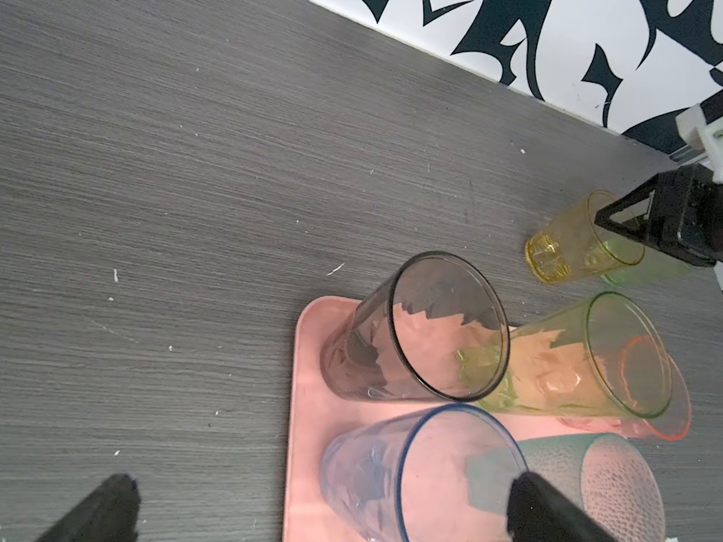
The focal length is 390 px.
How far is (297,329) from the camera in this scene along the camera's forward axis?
328 millimetres

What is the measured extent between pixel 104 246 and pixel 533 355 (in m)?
0.348

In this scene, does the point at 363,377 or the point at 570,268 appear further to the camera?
the point at 570,268

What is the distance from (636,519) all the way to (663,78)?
2.134 feet

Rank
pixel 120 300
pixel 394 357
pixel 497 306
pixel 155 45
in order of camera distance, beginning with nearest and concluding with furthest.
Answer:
pixel 394 357, pixel 497 306, pixel 120 300, pixel 155 45

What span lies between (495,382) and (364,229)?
0.215m

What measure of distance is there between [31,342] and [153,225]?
0.383 ft

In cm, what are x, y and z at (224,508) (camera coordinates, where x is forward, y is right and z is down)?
(26.4, -9.8, 15.7)

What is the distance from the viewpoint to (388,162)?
454mm

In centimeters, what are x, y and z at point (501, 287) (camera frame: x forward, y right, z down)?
(46.8, 15.8, 1.8)

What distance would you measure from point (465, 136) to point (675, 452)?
0.439 metres

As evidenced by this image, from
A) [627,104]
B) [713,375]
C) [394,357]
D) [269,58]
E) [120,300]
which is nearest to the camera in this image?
[394,357]

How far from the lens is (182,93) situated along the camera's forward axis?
14.15 inches

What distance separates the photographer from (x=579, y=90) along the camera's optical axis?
68.0 cm

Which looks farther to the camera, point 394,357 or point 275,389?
point 275,389

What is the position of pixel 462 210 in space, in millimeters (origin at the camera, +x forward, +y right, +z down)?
(483, 118, -67)

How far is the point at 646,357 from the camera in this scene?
31.8 cm

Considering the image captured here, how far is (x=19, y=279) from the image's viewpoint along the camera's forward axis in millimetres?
250

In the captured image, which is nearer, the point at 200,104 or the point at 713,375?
the point at 200,104

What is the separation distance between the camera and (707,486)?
0.509 m

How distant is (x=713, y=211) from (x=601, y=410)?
209 mm

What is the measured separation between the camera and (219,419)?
282 millimetres

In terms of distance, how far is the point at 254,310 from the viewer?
0.322m
